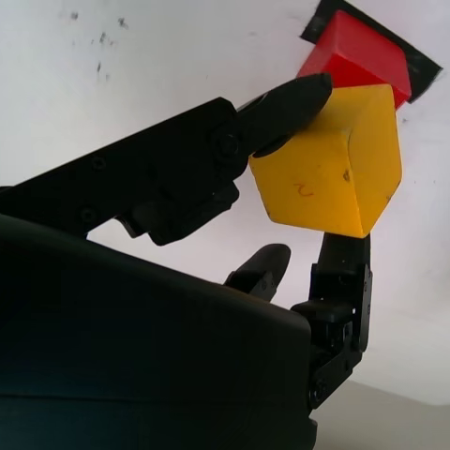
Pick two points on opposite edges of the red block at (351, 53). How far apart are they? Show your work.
Actual size ≈ 5.2 cm
Opposite edges: (318, 42), (407, 72)
Apparent size = sqrt((407 - 318)^2 + (72 - 42)^2) = 94 px
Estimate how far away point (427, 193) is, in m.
0.31
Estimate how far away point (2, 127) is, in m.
0.31
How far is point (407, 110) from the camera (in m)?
0.25
